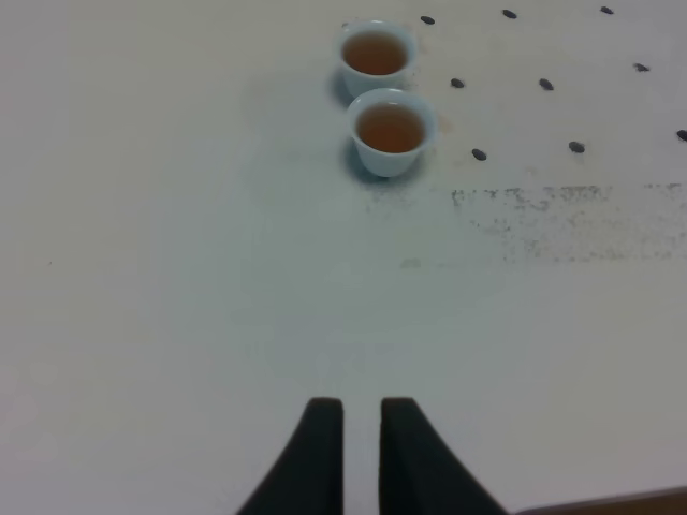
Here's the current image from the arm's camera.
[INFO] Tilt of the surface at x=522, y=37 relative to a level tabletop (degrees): 0
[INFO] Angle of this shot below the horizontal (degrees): 56
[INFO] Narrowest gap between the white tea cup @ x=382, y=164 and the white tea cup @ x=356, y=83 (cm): 1.6
